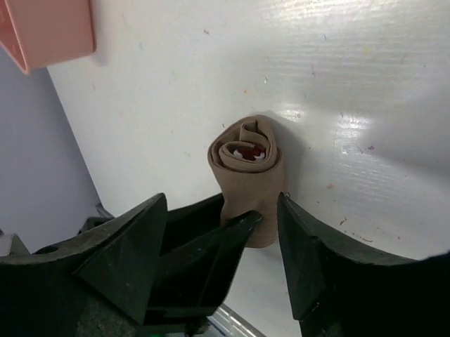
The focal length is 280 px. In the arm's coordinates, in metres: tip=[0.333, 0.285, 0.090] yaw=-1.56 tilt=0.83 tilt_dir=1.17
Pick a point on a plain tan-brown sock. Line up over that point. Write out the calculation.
Plain tan-brown sock: pixel (252, 185)
Spot straight below the gripper: (301, 151)
Error right in the image ≈ -0.011 m
Error up in the image ≈ -0.017 m
Image right, in the arm's axes = (cos(yaw), sin(yaw)) = (cos(-1.56), sin(-1.56)) = (0.011, -1.000)
Image up, in the arm's axes = (-sin(yaw), cos(yaw)) = (1.000, 0.011)
Move = error right × image right + error up × image up = -0.011 × (0.011, -1.000) + (-0.017) × (1.000, 0.011) = (-0.017, 0.011) m
New position = tip + move = (0.333, 0.285) + (-0.017, 0.011) = (0.316, 0.296) m
Length of the move = √((-0.017)² + 0.011²) = 0.02025 m
Already lined up (within 0.02 m)? 0.02025 ≥ 0.02, so no
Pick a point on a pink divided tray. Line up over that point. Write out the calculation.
Pink divided tray: pixel (44, 33)
Spot straight below the gripper: (301, 151)
Error right in the image ≈ -0.289 m
Error up in the image ≈ 0.057 m
Image right, in the arm's axes = (cos(yaw), sin(yaw)) = (cos(-1.56), sin(-1.56)) = (0.011, -1.000)
Image up, in the arm's axes = (-sin(yaw), cos(yaw)) = (1.000, 0.011)
Move = error right × image right + error up × image up = -0.289 × (0.011, -1.000) + 0.057 × (1.000, 0.011) = (0.054, 0.290) m
New position = tip + move = (0.333, 0.285) + (0.054, 0.290) = (0.387, 0.575) m
Length of the move = √(0.054² + 0.290²) = 0.295 m
Already lined up (within 0.02 m)? 0.295 ≥ 0.02, so no
